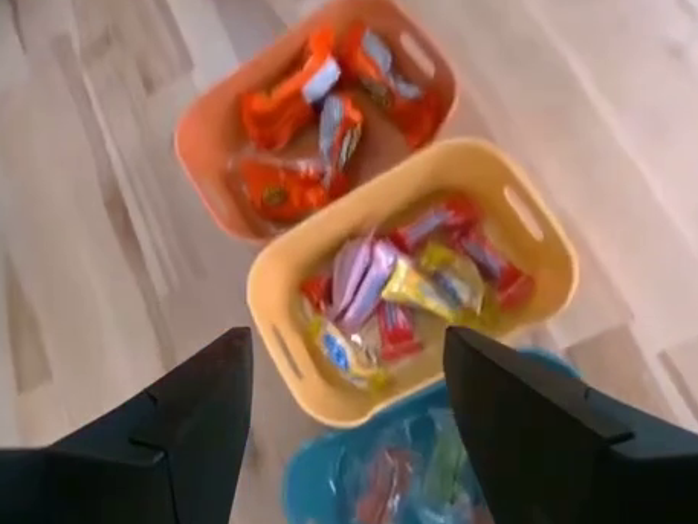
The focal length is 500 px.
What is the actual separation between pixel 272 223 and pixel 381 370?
0.378 feet

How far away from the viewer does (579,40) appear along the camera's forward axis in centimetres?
33.2

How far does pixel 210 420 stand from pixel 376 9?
0.289 metres

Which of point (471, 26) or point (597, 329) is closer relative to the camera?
point (597, 329)

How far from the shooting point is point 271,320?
278 millimetres

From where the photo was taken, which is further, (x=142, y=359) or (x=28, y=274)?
(x=28, y=274)

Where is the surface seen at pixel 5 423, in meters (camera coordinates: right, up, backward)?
(-0.248, -0.117, -0.336)

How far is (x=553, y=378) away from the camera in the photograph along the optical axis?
0.082 metres

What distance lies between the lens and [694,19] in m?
0.324

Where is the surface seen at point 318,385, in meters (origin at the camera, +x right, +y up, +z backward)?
(-0.017, -0.068, -0.274)

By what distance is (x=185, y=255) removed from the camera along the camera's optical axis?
0.341m

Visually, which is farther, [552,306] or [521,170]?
[521,170]

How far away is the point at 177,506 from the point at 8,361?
14.50 inches

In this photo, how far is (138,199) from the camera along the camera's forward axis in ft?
1.165

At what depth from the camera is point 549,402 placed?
7.2 centimetres

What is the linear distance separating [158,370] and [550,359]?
0.795 feet

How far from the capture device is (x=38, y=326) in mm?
346

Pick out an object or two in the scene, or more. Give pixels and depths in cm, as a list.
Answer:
- teal tray [307,491]: 25.9 cm
- yellow tray [544,231]: 26.2 cm
- orange tray [205,124]: 30.9 cm
